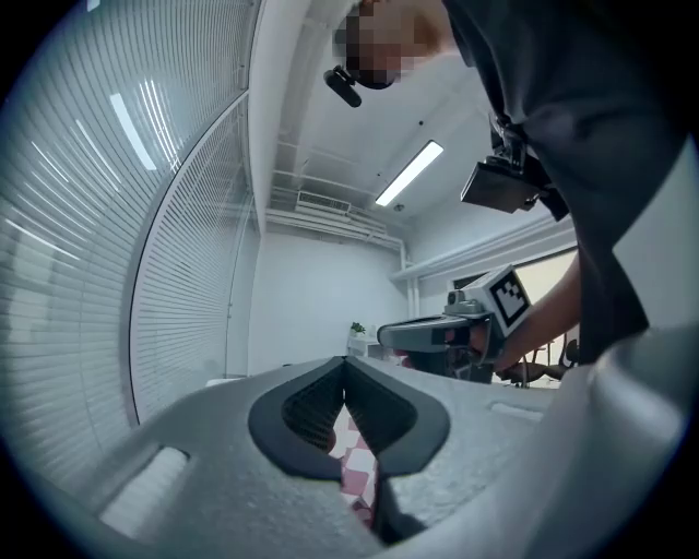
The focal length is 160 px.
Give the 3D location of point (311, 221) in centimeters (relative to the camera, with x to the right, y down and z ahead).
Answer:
(-63.9, -102.0, 282.4)

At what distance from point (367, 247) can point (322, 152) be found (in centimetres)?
224.5

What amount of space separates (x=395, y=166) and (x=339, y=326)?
3.075 metres

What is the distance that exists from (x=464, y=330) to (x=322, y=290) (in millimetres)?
3002

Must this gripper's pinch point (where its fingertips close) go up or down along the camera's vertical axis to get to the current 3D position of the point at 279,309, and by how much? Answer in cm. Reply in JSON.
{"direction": "down", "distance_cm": 48.7}

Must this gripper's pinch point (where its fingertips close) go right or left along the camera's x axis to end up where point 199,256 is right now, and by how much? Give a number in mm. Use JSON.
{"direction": "left", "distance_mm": 937}

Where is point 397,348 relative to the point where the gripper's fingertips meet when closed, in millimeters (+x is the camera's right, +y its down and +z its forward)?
(50, 30, 71)

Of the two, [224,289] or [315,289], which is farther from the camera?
[315,289]

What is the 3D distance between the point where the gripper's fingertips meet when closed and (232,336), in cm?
192.0

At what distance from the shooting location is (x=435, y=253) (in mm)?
3044

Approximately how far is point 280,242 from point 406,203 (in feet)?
9.406

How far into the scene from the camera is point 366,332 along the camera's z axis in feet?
10.329

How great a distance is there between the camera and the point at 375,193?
3.110 meters

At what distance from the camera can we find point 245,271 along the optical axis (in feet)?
7.112

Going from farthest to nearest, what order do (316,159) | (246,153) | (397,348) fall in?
(316,159)
(246,153)
(397,348)

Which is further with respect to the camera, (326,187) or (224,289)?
(326,187)

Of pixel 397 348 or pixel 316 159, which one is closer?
pixel 397 348

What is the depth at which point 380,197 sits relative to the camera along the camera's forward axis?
107.10 inches

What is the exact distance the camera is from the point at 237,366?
1.548m

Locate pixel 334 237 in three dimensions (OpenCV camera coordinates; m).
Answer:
(-0.282, -0.894, 3.556)

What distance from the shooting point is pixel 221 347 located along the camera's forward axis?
1.124 m

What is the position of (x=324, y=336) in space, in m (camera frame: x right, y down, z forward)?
(-0.411, 1.072, 2.883)

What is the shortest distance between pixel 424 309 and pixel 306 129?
3774 mm

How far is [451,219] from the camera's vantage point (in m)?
2.726

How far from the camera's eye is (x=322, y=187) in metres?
2.857

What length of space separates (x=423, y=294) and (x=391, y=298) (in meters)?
0.728

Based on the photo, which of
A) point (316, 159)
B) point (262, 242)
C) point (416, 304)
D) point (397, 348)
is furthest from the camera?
point (416, 304)
